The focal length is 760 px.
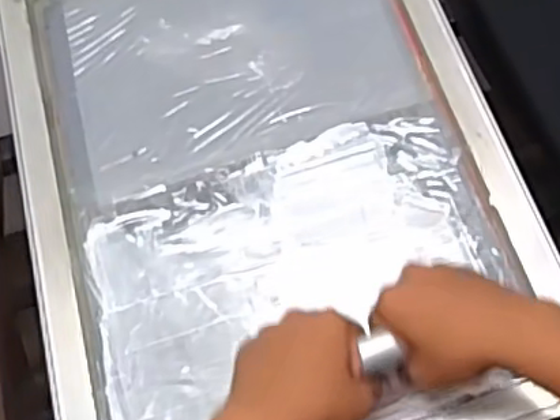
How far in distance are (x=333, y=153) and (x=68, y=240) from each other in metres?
0.28

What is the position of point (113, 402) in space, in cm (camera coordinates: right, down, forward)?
(-14.5, 17.2, 70.8)

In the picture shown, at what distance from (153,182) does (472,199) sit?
12.78 inches

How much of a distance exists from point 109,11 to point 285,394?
1.867 feet

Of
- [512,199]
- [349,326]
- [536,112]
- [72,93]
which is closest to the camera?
[349,326]

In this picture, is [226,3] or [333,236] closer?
[333,236]

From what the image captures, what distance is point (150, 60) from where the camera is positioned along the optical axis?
86.8 centimetres

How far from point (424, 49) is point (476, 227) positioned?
199 millimetres

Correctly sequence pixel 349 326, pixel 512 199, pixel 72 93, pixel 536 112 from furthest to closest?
pixel 72 93, pixel 536 112, pixel 512 199, pixel 349 326

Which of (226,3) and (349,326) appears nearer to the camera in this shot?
(349,326)

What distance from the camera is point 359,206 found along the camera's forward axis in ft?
2.44

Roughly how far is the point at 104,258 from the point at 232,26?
29.6 cm

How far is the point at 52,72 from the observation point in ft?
2.86

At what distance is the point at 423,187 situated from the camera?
0.74m

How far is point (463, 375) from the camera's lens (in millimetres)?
507

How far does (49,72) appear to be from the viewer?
87.1 cm

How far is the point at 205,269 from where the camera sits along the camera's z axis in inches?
29.50

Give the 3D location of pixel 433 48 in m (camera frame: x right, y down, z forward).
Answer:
(0.163, -0.170, 0.778)

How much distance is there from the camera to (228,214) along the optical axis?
76.9 cm

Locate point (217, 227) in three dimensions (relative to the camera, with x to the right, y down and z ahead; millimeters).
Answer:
(-58, 16, 766)

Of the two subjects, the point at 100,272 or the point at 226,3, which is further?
the point at 226,3

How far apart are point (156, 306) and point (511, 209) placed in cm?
34.9

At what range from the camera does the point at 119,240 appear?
77.8 centimetres
